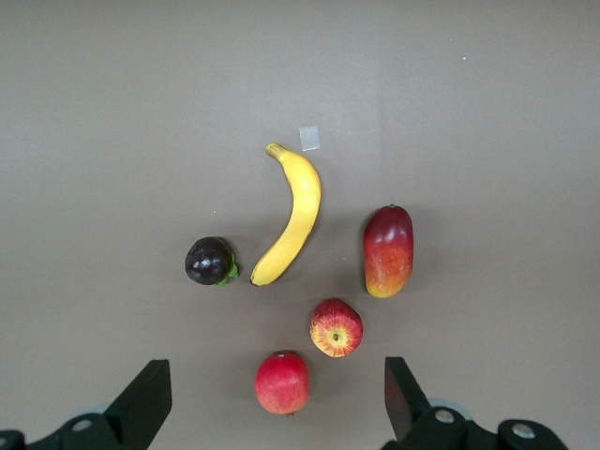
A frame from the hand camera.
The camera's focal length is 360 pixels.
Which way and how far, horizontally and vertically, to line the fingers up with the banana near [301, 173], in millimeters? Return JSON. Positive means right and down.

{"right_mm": 8, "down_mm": -105}

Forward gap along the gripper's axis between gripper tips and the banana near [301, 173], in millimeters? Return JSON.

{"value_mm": 299}

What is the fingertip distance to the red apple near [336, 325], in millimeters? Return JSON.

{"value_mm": 307}

